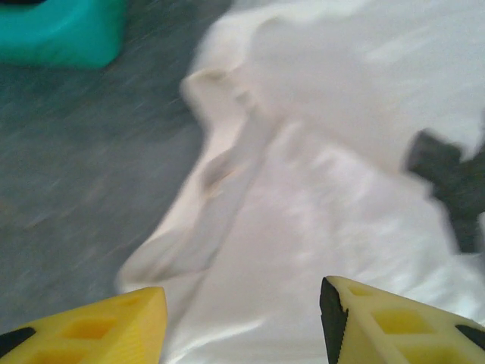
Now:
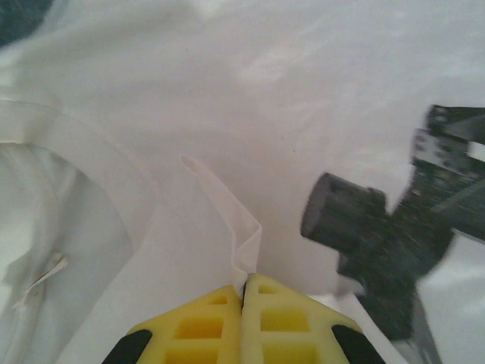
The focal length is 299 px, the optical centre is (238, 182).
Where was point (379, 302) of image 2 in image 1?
[455, 223]
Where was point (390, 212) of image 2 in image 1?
[464, 162]
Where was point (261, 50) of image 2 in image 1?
[384, 42]
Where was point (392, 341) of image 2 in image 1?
[463, 252]
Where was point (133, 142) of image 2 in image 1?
[290, 94]
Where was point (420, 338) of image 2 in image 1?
[483, 251]
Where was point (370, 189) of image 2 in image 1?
[453, 144]
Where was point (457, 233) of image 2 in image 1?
out of view
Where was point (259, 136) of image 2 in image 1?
[379, 99]
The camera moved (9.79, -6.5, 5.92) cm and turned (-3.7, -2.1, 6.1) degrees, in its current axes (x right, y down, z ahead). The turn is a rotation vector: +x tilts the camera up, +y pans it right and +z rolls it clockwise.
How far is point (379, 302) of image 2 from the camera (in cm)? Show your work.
Match in image 1: (455, 223)
Lens distortion: small
Without the rotation = (455, 223) rotated by (3.7, 2.1, -6.1) degrees = (473, 180)
Parallax in y = 180 - 302 = -122 px
Pixels from centre = 180 - 182 = -2 px
Depth = (focal length × move down - pixels from centre × move ahead) / parallax = (299 × (-6.5) - (-2) × 5.92) / (-122) = (-1943.5 - (-11.84)) / (-122) = -1931.66 / (-122) = 15.8 cm
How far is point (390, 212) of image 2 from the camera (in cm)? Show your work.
Match in image 1: (464, 162)
Lens distortion: small
Without the rotation = (464, 162) rotated by (3.7, 2.1, -6.1) degrees = (479, 116)
Parallax in y = 116 - 212 = -96 px
Pixels from centre = 116 - 182 = -66 px
Depth = (focal length × move down - pixels from centre × move ahead) / parallax = (299 × (-6.5) - (-66) × 5.92) / (-96) = (-1943.5 - (-390.72)) / (-96) = -1552.78 / (-96) = 16.2 cm
